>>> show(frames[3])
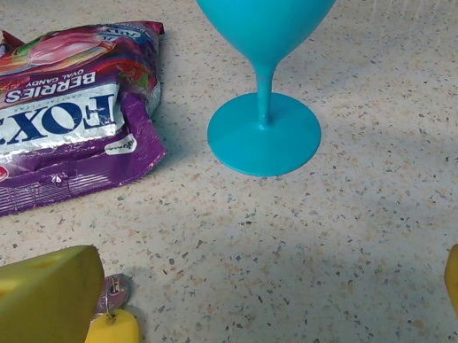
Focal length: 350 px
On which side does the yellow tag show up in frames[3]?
left
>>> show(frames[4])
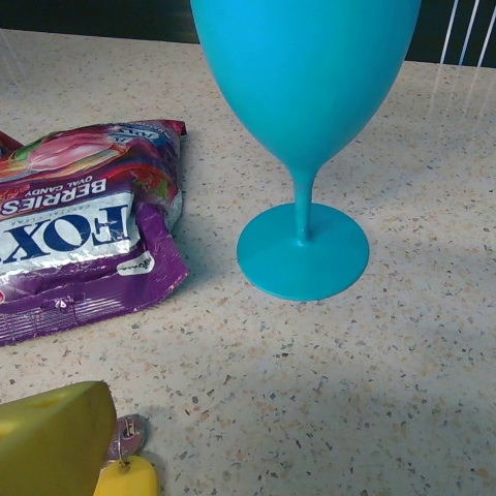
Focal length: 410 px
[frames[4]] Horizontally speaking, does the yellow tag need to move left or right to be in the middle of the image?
right
